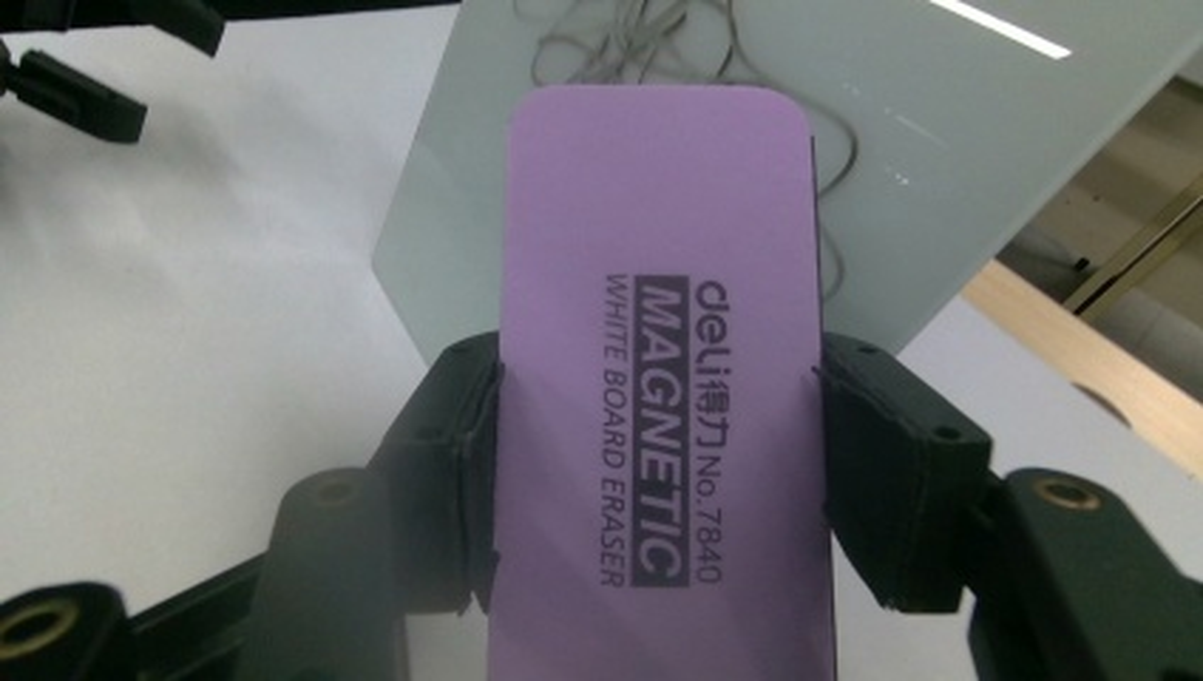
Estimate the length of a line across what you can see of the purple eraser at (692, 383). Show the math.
True size ≈ 4.4 cm
Edges: (503, 383), (815, 383)
Size in pixels = 815 − 503 = 312 px
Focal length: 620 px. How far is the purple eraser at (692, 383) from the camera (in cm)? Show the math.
Distance from the camera = focal length × true size ÷ size in pixels = 620 × 4.4 ÷ 312 = 8.7 cm
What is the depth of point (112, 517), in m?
0.213
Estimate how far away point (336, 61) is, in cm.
44.4
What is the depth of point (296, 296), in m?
0.294
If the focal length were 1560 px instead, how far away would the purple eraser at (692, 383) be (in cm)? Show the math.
Distance from the camera = focal length × true size ÷ size in pixels = 1560 × 4.4 ÷ 312 = 22.0 cm
